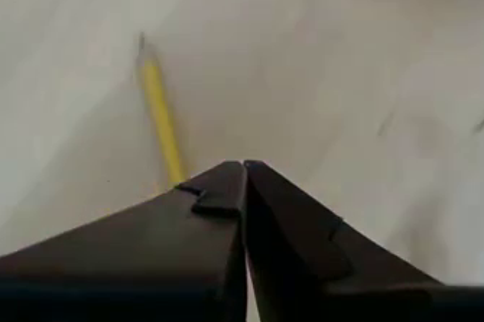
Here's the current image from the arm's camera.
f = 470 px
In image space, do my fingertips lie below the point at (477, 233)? No.
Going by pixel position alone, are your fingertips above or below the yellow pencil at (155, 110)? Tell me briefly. The fingertips appear below the yellow pencil at (155, 110) in the image.
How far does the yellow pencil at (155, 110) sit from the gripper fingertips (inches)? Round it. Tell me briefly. It's 4 inches.
